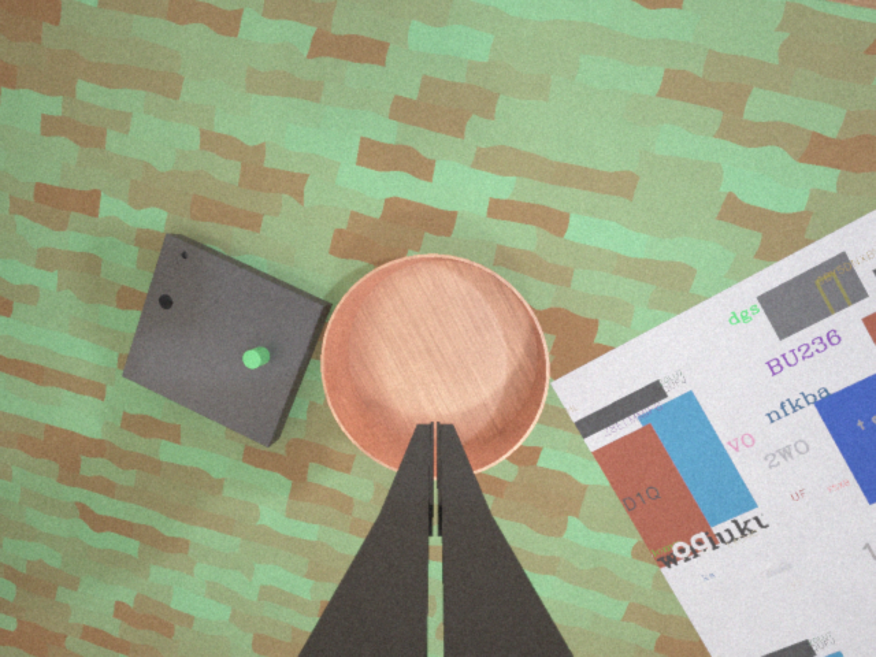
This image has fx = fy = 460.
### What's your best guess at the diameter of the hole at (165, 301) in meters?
about 0.01 metres

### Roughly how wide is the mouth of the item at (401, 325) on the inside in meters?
about 0.12 metres

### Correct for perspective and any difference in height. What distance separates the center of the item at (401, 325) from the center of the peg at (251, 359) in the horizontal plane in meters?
about 0.11 metres

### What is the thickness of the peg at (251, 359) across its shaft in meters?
about 0.01 metres

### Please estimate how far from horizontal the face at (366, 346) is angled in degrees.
about 0°

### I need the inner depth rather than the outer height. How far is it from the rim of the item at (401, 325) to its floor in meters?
about 0.04 metres

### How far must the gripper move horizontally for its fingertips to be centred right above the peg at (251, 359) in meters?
about 0.13 metres

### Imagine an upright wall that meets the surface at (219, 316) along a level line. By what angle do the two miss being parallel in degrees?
about 90°

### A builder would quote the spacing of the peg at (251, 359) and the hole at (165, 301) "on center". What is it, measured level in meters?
about 0.07 metres

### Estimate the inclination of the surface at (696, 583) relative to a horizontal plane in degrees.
about 0°

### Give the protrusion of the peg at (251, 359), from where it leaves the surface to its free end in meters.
about 0.01 metres

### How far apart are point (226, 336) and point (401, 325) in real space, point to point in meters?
about 0.11 metres

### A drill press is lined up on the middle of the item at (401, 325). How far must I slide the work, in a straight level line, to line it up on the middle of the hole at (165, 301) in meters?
about 0.18 metres

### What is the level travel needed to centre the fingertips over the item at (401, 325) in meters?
about 0.02 metres

